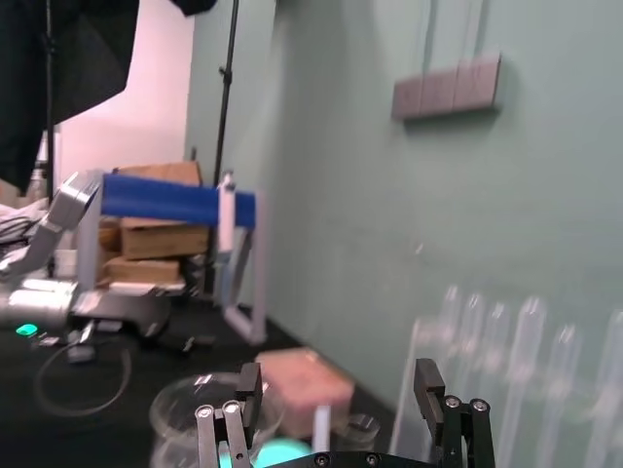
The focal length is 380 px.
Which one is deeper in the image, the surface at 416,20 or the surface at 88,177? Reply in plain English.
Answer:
It would be the surface at 416,20.
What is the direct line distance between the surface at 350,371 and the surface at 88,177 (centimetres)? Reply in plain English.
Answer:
Around 85.4 centimetres.
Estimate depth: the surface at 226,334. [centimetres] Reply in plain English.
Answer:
Looks like 71.9 centimetres.
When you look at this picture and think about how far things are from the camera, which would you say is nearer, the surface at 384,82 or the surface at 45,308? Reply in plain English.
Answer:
I'd say the surface at 45,308.
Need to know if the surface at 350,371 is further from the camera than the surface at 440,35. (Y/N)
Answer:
Y
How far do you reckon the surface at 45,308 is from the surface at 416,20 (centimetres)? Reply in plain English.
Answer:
roughly 92.9 centimetres
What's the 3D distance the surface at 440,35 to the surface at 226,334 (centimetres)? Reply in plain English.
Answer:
Looks like 77.3 centimetres.
